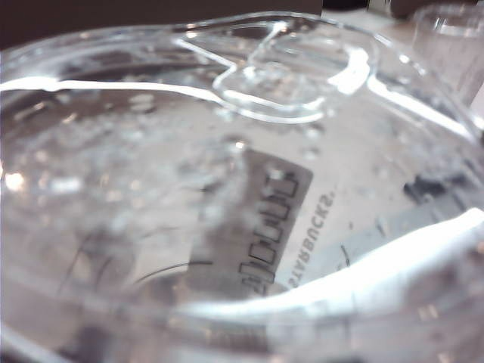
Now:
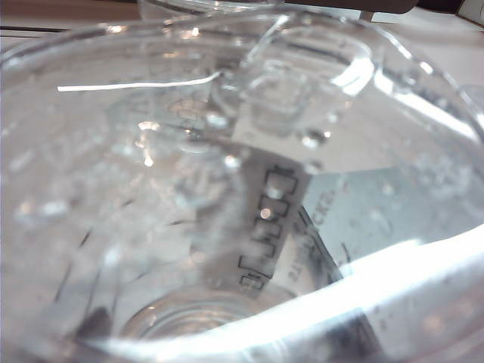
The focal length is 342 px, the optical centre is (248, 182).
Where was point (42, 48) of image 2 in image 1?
out of view
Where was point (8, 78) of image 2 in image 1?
out of view
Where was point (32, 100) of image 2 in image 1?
out of view
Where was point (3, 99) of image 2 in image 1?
out of view
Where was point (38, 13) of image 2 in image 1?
out of view
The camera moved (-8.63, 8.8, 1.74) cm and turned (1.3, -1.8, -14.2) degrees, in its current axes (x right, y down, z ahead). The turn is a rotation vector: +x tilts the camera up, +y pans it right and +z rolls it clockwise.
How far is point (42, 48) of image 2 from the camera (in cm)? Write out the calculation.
In image 1: out of view, so can't triangulate
Depth by eye ≈ 35.0 cm
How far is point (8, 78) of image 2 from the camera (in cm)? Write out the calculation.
In image 1: out of view, so can't triangulate
Depth by eye ≈ 30.0 cm
